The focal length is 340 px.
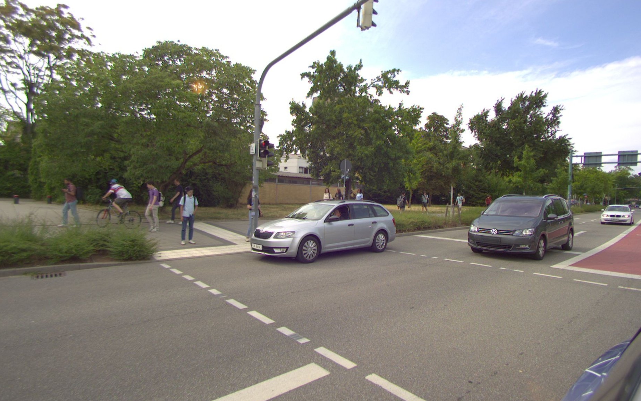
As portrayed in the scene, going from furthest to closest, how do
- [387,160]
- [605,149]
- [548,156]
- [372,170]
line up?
[548,156]
[605,149]
[372,170]
[387,160]

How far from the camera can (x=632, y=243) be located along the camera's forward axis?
1246 cm

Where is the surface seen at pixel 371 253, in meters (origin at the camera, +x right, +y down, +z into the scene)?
(1.40, 1.40, 9.52)

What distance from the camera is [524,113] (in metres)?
52.6

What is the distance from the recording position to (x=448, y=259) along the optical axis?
8.61m

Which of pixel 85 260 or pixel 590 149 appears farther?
pixel 590 149

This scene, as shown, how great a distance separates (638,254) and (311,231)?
930cm

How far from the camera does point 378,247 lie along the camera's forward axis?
989cm

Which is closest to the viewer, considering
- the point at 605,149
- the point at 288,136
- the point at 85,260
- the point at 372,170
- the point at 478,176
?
the point at 85,260

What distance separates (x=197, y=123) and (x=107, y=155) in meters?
6.93

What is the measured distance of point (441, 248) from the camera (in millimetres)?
10576

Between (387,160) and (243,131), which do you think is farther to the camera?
(387,160)

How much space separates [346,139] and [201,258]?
19639 millimetres

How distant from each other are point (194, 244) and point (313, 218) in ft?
12.8

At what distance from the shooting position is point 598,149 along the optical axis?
42291 millimetres

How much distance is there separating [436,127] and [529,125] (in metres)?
19.1

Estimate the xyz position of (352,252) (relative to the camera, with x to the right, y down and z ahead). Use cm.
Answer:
(90, 139, 954)

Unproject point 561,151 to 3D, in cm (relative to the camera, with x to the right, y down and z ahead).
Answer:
(3713, -728, 5318)

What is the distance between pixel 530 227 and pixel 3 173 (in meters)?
40.0

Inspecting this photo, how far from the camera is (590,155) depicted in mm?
42776

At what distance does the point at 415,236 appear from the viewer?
13726 millimetres

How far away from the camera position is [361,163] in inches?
947

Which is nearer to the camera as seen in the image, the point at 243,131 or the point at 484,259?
the point at 484,259
